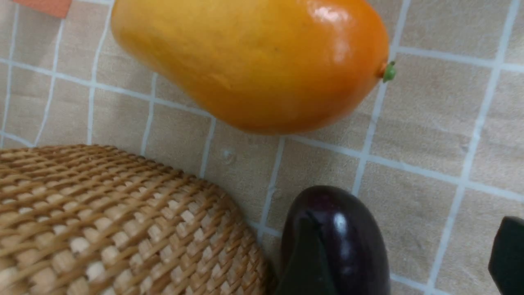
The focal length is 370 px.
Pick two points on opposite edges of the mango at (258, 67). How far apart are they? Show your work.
Actual span ≈ 9.6 cm
Edge pixels: (150, 67), (385, 67)
Span in the image = 385 - 150 = 235 px
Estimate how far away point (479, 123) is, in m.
0.149
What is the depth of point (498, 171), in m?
0.146
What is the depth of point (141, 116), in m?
0.213
